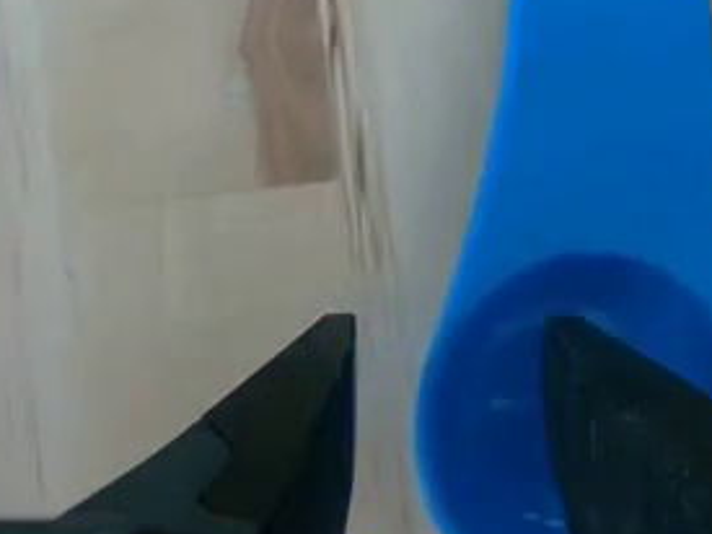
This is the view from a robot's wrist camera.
I want to know how far the spot at (651, 346) is from the camera. Report lengths in m. Number only.
Answer: 0.125
In this image, is the spot at (627, 276) over 0.3 metres away from the camera? (yes/no)
Answer: No.
Find the depth of the spot at (557, 509). Report lengths in m. Number only.
Answer: 0.122
Depth estimate for the spot at (384, 81), please. Report lengths in m. Number only.
Answer: 0.140
Depth estimate for the spot at (410, 475), please. Report lengths in m. Number only.
Answer: 0.140
Please tell me the depth of the spot at (638, 73) as seen from the camera. Report lengths in m. Number only.
Answer: 0.126
Depth of the spot at (138, 364) from the viewer (m)? Number only.
Answer: 0.135
The spot at (410, 475) from the spot at (627, 276), distance (m)? Number only.
Answer: 0.049
